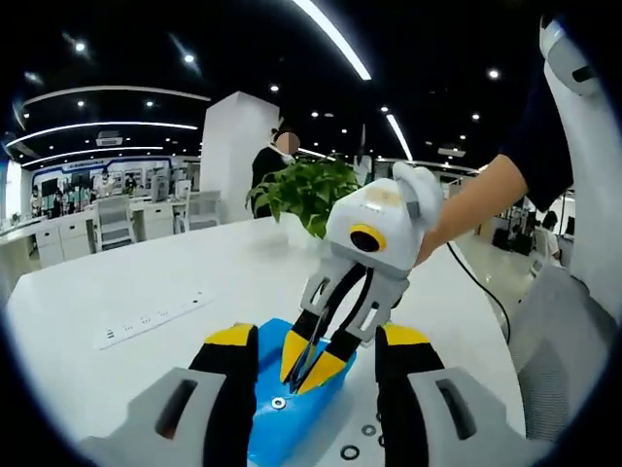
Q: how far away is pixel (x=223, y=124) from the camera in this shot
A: 280.5 cm.
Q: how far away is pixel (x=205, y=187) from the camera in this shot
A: 313.7 cm.
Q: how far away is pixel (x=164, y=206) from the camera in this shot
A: 198.1 cm.
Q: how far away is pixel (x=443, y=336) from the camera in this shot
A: 27.3 cm.
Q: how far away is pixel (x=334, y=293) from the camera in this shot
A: 17.1 cm.
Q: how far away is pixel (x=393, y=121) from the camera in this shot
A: 372.2 cm.
